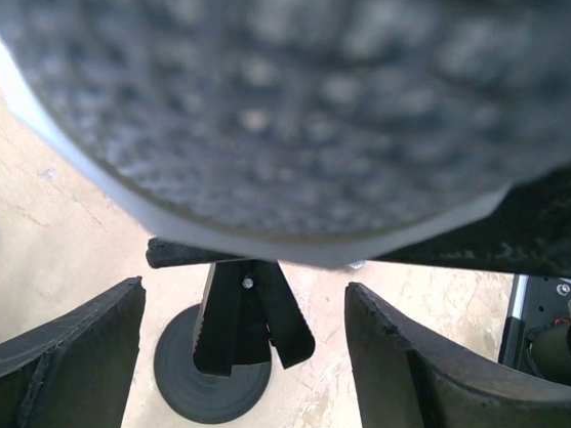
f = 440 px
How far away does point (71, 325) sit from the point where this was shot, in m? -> 0.095 metres
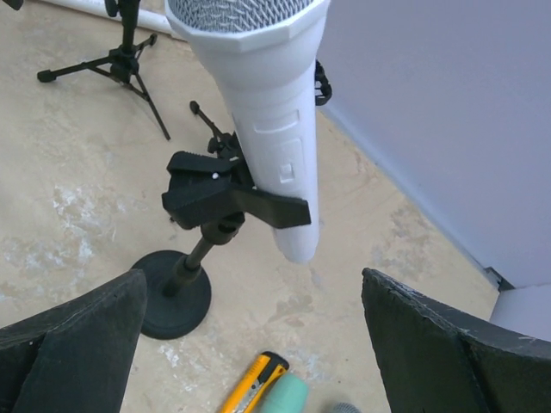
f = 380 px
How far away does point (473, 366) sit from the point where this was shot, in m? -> 0.073 metres
